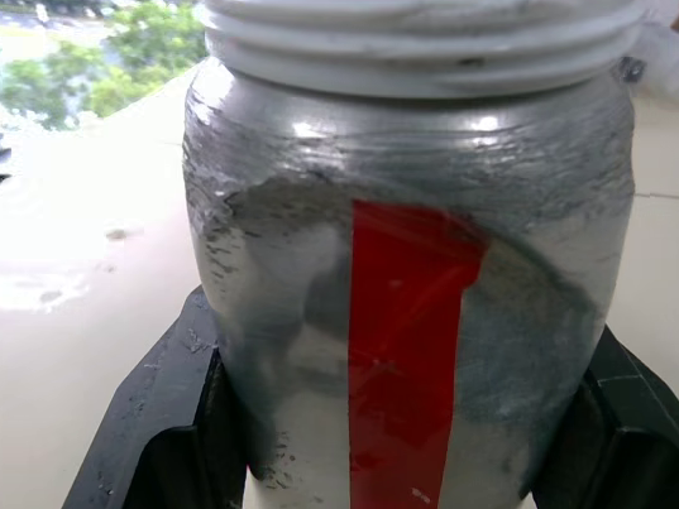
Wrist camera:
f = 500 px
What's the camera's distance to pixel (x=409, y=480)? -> 64 mm.
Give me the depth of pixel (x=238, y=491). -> 74 mm.
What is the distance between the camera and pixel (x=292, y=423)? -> 64 mm.
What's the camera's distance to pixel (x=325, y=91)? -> 53 mm.
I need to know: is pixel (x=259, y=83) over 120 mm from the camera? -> No.
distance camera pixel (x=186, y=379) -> 64 mm.
